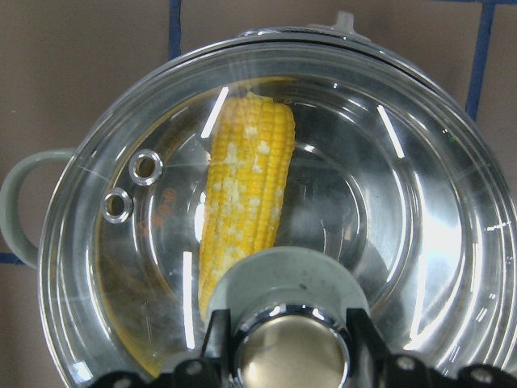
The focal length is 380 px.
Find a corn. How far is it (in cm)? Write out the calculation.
Position in the image: (254, 131)
Edge pixels: (205, 202), (280, 212)
Apparent size = √((280 - 205)² + (212 - 202)²) = 76 px
Actual size ≈ 4.7 cm
Depth = focal length · actual size / apparent size = 380 · 4.7 / 76 = 23.5 cm
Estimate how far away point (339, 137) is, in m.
0.261
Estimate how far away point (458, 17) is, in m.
0.291
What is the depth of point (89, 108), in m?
0.312
